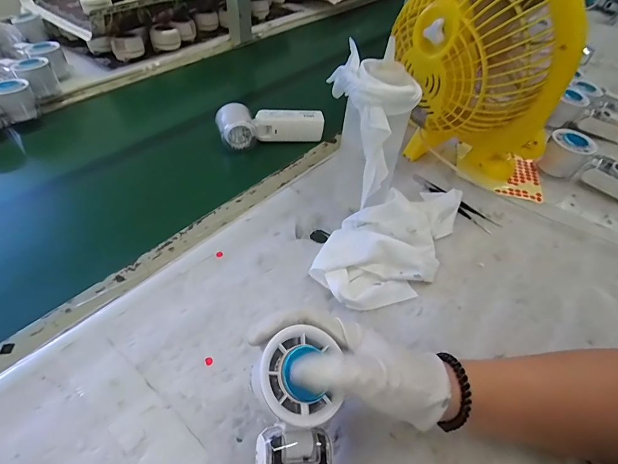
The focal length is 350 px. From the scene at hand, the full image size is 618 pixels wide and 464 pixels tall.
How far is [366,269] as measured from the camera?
1.254ft

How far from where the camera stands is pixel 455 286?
0.386 metres

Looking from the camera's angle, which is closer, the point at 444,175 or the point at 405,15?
the point at 405,15

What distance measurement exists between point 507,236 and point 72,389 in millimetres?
492

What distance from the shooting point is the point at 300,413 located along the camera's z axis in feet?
0.678

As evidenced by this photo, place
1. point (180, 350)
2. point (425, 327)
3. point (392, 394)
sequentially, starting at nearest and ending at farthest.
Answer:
1. point (392, 394)
2. point (180, 350)
3. point (425, 327)

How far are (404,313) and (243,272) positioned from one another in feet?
0.576

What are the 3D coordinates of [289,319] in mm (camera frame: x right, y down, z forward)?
(-14, 61, 240)

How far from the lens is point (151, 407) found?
279 mm

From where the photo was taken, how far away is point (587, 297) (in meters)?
0.384

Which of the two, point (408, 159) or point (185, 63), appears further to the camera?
point (185, 63)

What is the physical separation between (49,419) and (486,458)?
0.348m

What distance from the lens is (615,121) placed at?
2.028ft

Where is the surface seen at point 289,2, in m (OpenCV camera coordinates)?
(-0.066, -0.727, 1.095)

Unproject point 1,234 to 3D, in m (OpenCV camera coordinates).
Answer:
(-0.555, 0.004, 0.595)

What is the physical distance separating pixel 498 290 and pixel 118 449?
0.388 metres

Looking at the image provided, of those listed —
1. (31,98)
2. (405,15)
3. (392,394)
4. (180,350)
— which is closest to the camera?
(392,394)

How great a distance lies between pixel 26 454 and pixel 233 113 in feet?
1.527

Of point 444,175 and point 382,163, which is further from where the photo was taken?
point 444,175

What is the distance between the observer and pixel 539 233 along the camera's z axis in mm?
452

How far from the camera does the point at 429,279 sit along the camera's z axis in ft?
1.262

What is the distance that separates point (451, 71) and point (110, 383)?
1.549 feet

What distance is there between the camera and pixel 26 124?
580 millimetres
